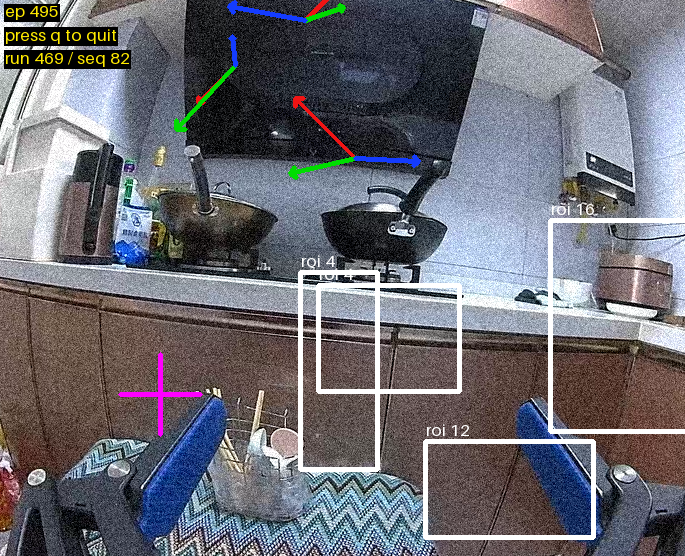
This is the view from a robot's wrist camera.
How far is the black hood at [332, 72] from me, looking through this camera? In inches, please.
Depth: 30.6 in.
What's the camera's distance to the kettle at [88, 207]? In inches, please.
Roughly 23.0 in from the viewpoint.
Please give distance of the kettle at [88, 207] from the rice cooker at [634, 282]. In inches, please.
Around 62.2 in, point to point.
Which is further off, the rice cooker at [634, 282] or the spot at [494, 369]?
Looks like the rice cooker at [634, 282].
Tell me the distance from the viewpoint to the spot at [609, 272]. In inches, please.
Estimated at 37.9 in.
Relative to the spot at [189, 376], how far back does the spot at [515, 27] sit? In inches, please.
The gap is 7.2 in.
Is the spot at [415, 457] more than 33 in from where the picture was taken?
no
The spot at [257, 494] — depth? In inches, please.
Depth: 15.9 in.
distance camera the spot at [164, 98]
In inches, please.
It's roughly 43.3 in from the lens.
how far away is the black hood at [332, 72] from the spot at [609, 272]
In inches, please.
Around 44.7 in, point to point.
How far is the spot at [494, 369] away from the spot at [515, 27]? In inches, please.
That's roughly 39.3 in.
